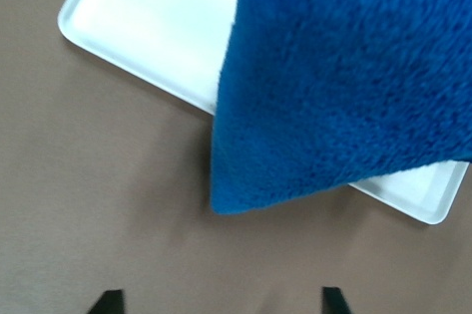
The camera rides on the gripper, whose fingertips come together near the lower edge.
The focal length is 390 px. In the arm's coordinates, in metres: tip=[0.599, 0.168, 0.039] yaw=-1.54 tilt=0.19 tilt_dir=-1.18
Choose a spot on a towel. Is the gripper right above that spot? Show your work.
Towel: at (397, 45)
Going straight down, the gripper lands at: (214, 267)
Gap right in the picture ≈ 0.029 m
Gap up in the picture ≈ 0.086 m
Picture right, in the arm's axes = (cos(yaw), sin(yaw)) = (cos(-1.54), sin(-1.54)) = (0.031, -1.000)
Picture up, in the arm's axes = (-sin(yaw), cos(yaw)) = (1.000, 0.031)
Move = gap right × picture right + gap up × picture up = 0.029 × (0.031, -1.000) + 0.086 × (1.000, 0.031) = (0.087, -0.026) m
New position = tip + move = (0.599, 0.168) + (0.087, -0.026) = (0.686, 0.142) m
Length of the move = √(0.087² + (-0.026)²) = 0.091 m
Lined up (within 0.02 m)? 0.091 ≥ 0.02, so no
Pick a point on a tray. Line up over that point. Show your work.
Tray: at (151, 3)
Going straight down, the gripper lands at: (214, 267)
Gap right in the picture ≈ -0.030 m
Gap up in the picture ≈ 0.141 m
Picture right, in the arm's axes = (cos(yaw), sin(yaw)) = (cos(-1.54), sin(-1.54)) = (0.031, -1.000)
Picture up, in the arm's axes = (-sin(yaw), cos(yaw)) = (1.000, 0.031)
Move = gap right × picture right + gap up × picture up = -0.030 × (0.031, -1.000) + 0.141 × (1.000, 0.031) = (0.140, 0.034) m
New position = tip + move = (0.599, 0.168) + (0.140, 0.034) = (0.739, 0.202) m
Length of the move = √(0.140² + 0.034²) = 0.144 m
Lined up before moving (within 0.02 m)? 0.144 ≥ 0.02, so no
